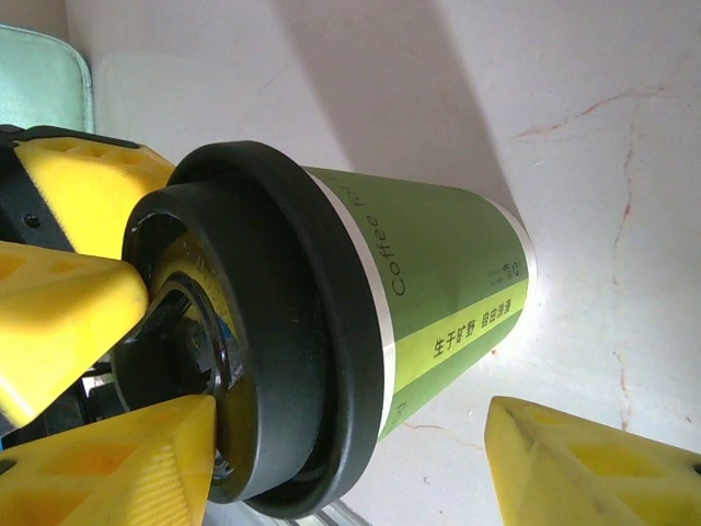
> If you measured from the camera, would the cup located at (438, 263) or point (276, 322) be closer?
Point (276, 322).
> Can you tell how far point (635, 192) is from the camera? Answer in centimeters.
~13.1 cm.
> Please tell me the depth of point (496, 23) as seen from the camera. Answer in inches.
~6.1 in.
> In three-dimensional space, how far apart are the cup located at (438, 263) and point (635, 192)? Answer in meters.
~0.078 m.
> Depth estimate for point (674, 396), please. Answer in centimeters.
~13.1 cm.
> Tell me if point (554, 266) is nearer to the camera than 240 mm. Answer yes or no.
Yes.
